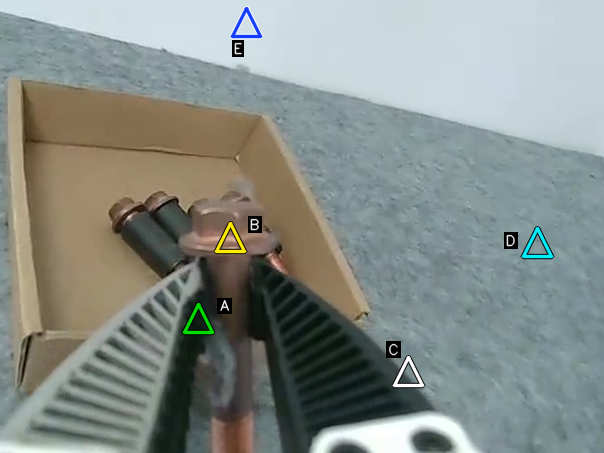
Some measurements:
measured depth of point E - 17.5 in
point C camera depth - 11.9 in
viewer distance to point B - 4.6 in
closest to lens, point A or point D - point A
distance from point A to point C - 8.6 in
